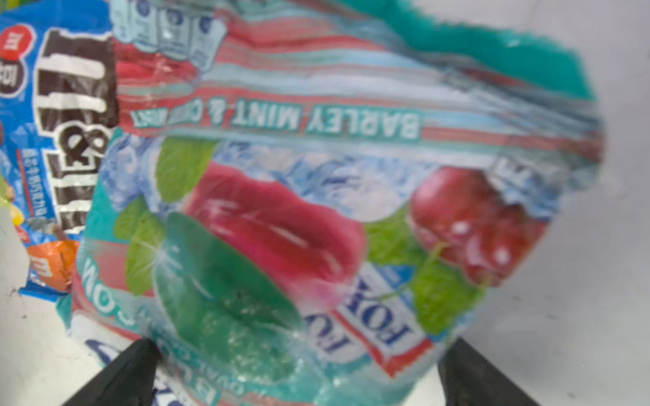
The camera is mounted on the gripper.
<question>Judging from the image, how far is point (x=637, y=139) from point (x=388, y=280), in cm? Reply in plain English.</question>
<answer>Taking depth into account, point (x=637, y=139) and point (x=388, y=280) are 6.5 centimetres apart.</answer>
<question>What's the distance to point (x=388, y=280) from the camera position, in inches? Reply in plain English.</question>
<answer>Point (x=388, y=280) is at a depth of 2.7 inches.</answer>
